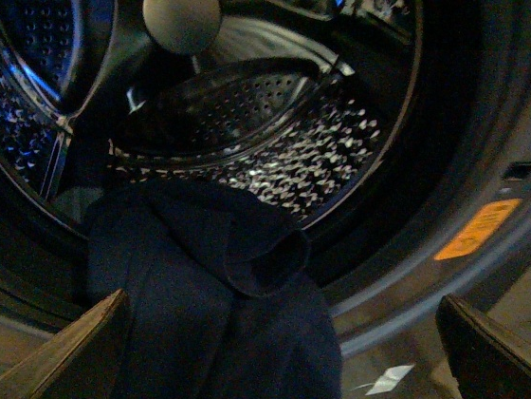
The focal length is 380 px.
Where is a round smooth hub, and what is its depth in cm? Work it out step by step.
Pixel: (183, 26)
Edge pixels: (147, 27), (219, 27)
Apparent size = 219 - 147 = 72 px
Real size ~ 10.5 cm
Depth = focal length * real size / apparent size = 380 * 10.5 / 72 = 55.4 cm
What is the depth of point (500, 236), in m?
0.308
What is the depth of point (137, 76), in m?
0.576
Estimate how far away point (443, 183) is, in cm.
27.7
